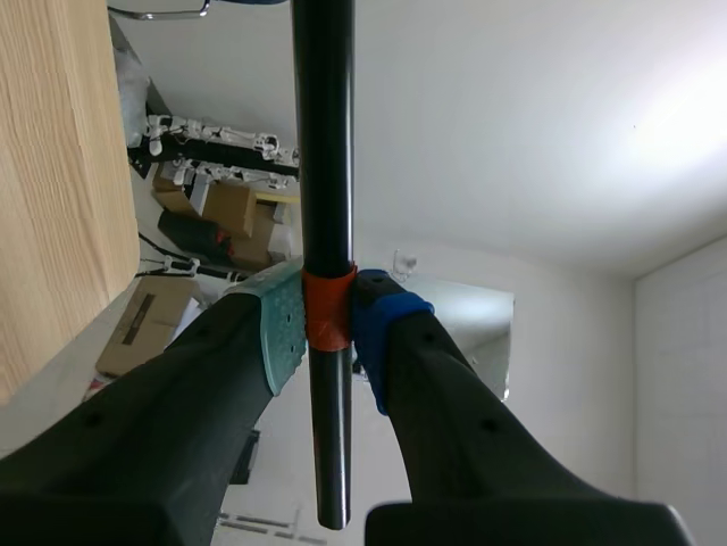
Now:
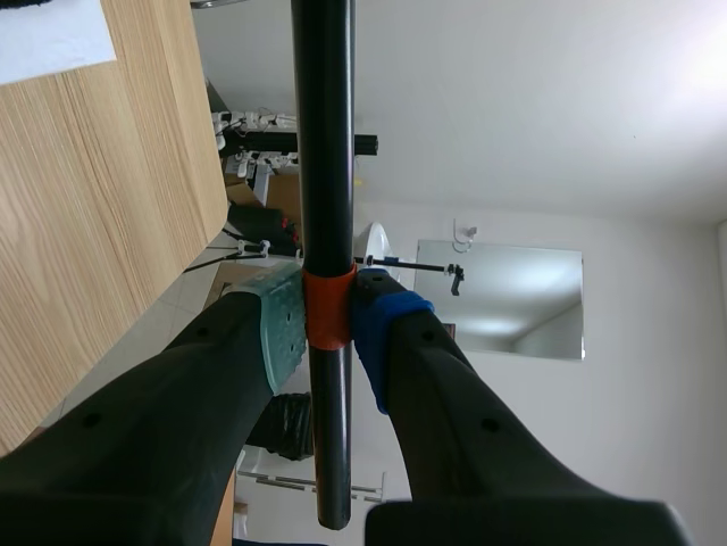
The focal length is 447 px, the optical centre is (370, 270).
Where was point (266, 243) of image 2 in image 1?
[195, 262]
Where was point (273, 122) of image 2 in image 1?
[217, 134]
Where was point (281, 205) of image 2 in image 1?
[218, 218]
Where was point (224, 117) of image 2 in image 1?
[163, 122]
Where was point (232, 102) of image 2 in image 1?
[175, 107]
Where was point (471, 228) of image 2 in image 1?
[411, 259]
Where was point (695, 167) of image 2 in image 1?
[622, 227]
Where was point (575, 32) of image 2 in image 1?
[526, 91]
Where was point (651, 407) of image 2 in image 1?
[565, 449]
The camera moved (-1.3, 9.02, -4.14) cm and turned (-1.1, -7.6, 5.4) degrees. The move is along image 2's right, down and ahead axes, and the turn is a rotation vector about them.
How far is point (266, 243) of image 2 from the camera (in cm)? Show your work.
Same point in image 1: (195, 262)
Lens distortion: small
With the camera's turn undone = (195, 262) rotated by (1.1, 7.6, -5.4) degrees = (260, 267)
Shift in y = 267 - 243 = 24 px
Pixels from centre = 267 - 270 = -3 px
Depth = (focal length · move down - pixels from centre · move ahead) / shift = (447 · 9.02 - (-3) · (-4.14)) / 24 = (4031.94 - 12.42) / 24 = 4019.52 / 24 = 167.5 cm
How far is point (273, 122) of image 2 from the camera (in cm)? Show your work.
Same point in image 1: (217, 134)
Lens distortion: small
With the camera's turn undone = (217, 134) rotated by (1.1, 7.6, -5.4) degrees = (268, 142)
Shift in y = 142 - 122 = 20 px
Pixels from centre = 142 - 270 = -128 px
Depth = (focal length · move down - pixels from centre · move ahead) / shift = (447 · 9.02 - (-128) · (-4.14)) / 20 = (4031.94 - 529.92) / 20 = 3502.02 / 20 = 175.1 cm
